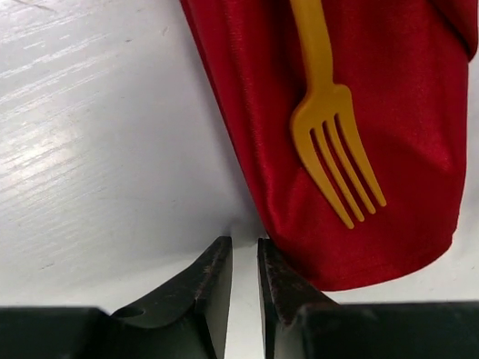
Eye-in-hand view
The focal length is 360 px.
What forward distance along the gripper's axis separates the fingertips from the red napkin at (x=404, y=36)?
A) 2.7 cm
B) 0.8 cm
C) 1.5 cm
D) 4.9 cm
A) 2.7 cm
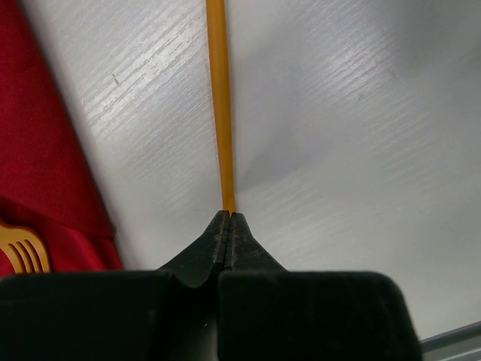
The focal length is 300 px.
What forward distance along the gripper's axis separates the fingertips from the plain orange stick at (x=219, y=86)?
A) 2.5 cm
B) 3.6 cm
B) 3.6 cm
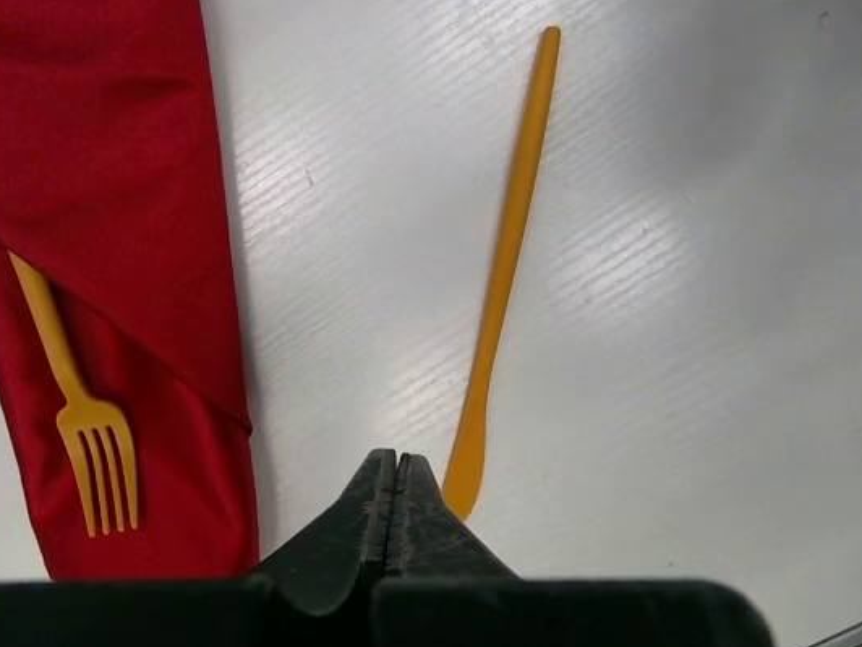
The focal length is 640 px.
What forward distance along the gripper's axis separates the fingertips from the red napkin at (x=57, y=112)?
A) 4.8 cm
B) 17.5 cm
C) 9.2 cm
C) 9.2 cm
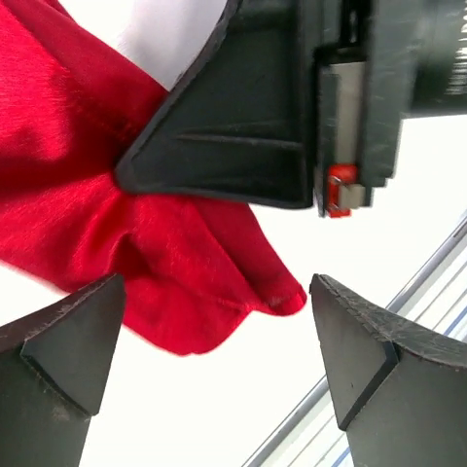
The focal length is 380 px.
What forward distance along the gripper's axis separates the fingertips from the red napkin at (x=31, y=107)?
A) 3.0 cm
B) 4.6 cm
B) 4.6 cm
